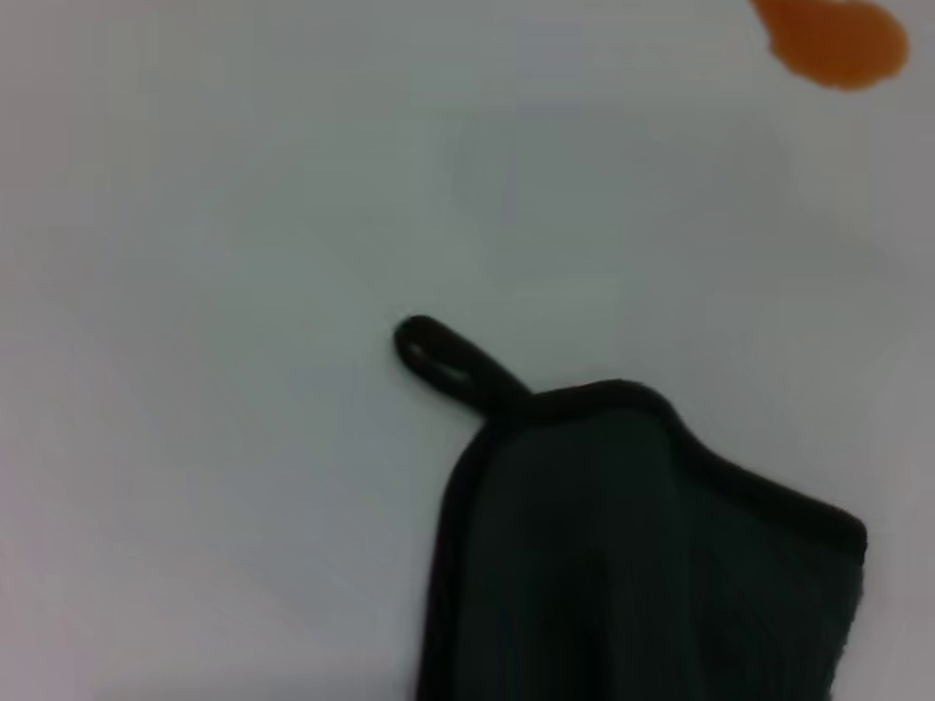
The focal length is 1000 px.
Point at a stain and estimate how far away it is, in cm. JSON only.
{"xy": [845, 45], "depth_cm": 32.7}
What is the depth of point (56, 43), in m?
0.337
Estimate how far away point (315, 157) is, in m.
0.311
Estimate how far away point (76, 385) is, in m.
0.273
